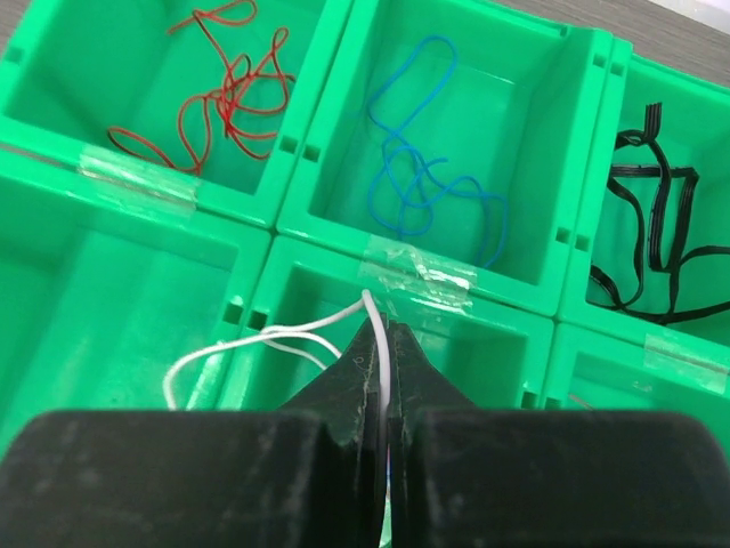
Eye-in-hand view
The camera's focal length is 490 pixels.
- In this picture, how far from the camera is the spot at (212,353)? Use inches.
= 7.3
- Could you estimate how far the spot at (703,251) is from the camera? Use inches.
= 8.8
- What's the distance from my viewpoint to the spot at (637,477)? Use inches.
= 1.2
- Next: the spot at (327,356) or the spot at (326,242), which is closer to the camera?
= spot at (326,242)
